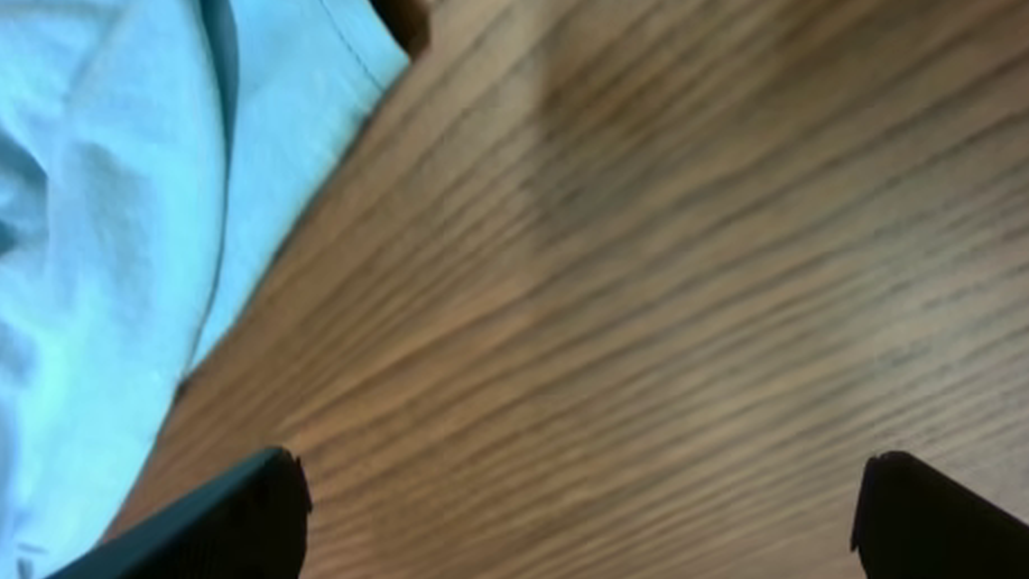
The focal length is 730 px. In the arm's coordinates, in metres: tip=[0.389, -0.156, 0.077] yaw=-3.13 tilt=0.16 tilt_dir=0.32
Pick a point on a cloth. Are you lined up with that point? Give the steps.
Cloth: pixel (131, 77)
Where the gripper would land: (636, 210)
Offset right in the image ≈ -0.124 m
Offset up in the image ≈ 0.024 m
Image right, in the arm's axes = (cos(yaw), sin(yaw)) = (cos(-3.13), sin(-3.13)) = (-1.000, -0.012)
Image up, in the arm's axes = (-sin(yaw), cos(yaw)) = (0.012, -1.000)
Move = offset right × image right + offset up × image up = -0.124 × (-1.000, -0.012) + 0.024 × (0.012, -1.000) = (0.124, -0.023) m
Target = tip + move = (0.389, -0.156) + (0.124, -0.023) = (0.513, -0.179) m
Distance to move = √(0.124² + (-0.023)²) = 0.126 m
Lined up (within 0.02 m)? 0.126 ≥ 0.02, so no
